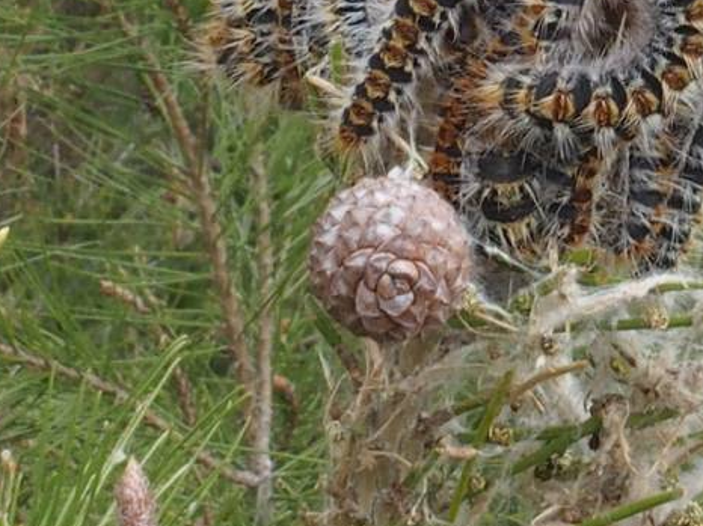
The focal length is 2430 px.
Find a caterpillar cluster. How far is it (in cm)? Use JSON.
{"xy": [504, 47], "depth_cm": 22.0}
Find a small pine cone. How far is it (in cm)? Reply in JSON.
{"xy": [389, 258], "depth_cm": 19.8}
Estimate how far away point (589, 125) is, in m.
0.21
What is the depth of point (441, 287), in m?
0.20
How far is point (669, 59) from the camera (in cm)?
21.2
